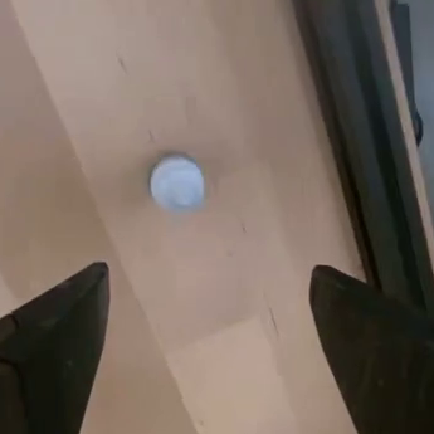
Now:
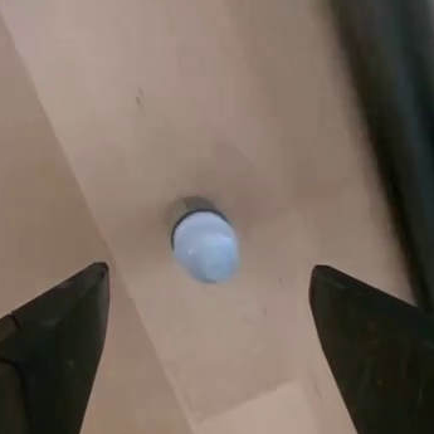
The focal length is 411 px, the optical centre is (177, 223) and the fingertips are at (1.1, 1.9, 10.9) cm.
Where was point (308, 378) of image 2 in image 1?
[267, 312]
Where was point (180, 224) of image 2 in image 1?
[156, 167]
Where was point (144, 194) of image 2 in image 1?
[125, 146]
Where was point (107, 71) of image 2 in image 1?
[93, 34]
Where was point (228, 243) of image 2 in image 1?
[196, 180]
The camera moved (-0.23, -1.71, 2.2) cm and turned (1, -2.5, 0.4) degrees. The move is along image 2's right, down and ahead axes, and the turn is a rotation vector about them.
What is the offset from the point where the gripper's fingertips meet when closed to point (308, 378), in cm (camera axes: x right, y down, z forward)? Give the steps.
In image 1: (267, 312)
Lens distortion: small
Corrected for the turn = (267, 312) rotated by (-1, 2.5, -0.4) degrees = (287, 320)
Parallax in y = 320 − 378 = -58 px
Pixels from centre = 320 − 223 = 97 px
Depth = (focal length × move down − pixels from centre × move ahead) / parallax = (411 × (-1.71) − 97 × 2.2) / (-58) = (-702.81 − 213.4) / (-58) = -916.21 / (-58) = 15.8 cm
Right of the camera = (x − centre x) × depth / focal length = (308 − 177) × 15.8 / 411 = 5.0 cm
Down from the camera = (y − centre y) × depth / focal length = (378 − 223) × 15.8 / 411 = 6.0 cm
Offset = (right, down, depth) − fingertips = (5.0, 6.0, 15.8) − (1.1, 1.9, 10.9) = (3.9, 4.1, 4.9) cm
Between the fingers? no
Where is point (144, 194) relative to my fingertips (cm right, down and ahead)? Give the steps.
In image 1: (125, 146)
Lens distortion: small
Corrected for the turn = (125, 146) rotated by (-1, 2.5, -0.4) degrees = (143, 154)
Parallax in y = 154 − 194 = -40 px
Pixels from centre = 154 − 223 = -69 px
Depth = (focal length × move down − pixels from centre × move ahead) / parallax = (411 × (-1.71) − (-69) × 2.2) / (-40) = (-702.81 − (-151.8)) / (-40) = -551.01 / (-40) = 13.8 cm
Right of the camera = (x − centre x) × depth / focal length = (144 − 177) × 13.8 / 411 = -1.1 cm
Down from the camera = (y − centre y) × depth / focal length = (194 − 223) × 13.8 / 411 = -1.0 cm
Offset = (right, down, depth) − fingertips = (-1.1, -1.0, 13.8) − (1.1, 1.9, 10.9) = (-2.2, -2.9, 2.9) cm
Between the fingers? no
